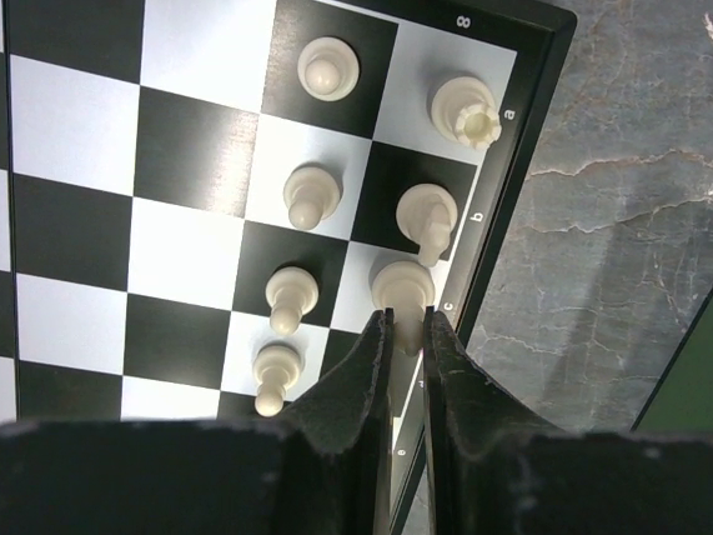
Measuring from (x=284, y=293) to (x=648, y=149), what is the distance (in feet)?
0.414

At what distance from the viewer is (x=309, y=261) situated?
0.169m

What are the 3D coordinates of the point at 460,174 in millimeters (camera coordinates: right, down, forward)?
(31, -27, 156)

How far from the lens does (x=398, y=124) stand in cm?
15.1

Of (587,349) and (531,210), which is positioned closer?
(531,210)

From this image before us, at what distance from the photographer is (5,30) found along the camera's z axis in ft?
0.473

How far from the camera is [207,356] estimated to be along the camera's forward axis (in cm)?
18.5

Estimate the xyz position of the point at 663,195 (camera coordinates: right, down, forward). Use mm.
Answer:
(105, -25, 174)

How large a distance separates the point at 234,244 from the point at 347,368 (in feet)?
0.257

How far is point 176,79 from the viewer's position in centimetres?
14.8

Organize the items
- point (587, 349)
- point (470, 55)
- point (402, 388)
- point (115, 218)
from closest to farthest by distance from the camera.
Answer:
point (402, 388) → point (470, 55) → point (115, 218) → point (587, 349)

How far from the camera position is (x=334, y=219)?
163 millimetres

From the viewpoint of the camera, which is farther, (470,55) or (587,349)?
(587,349)

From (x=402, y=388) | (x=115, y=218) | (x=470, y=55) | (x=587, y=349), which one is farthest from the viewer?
(x=587, y=349)

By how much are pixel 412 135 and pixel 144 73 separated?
0.073m

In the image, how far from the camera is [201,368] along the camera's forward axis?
0.611 feet

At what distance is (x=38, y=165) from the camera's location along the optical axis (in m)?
0.159

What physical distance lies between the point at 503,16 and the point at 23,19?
0.401ft

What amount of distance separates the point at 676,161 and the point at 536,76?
6.5 centimetres

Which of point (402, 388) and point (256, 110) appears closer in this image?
point (402, 388)

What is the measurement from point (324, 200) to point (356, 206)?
0.045 feet

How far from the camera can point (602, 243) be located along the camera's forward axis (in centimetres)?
18.2

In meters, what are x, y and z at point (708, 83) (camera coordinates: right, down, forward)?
(0.111, -0.059, 0.157)
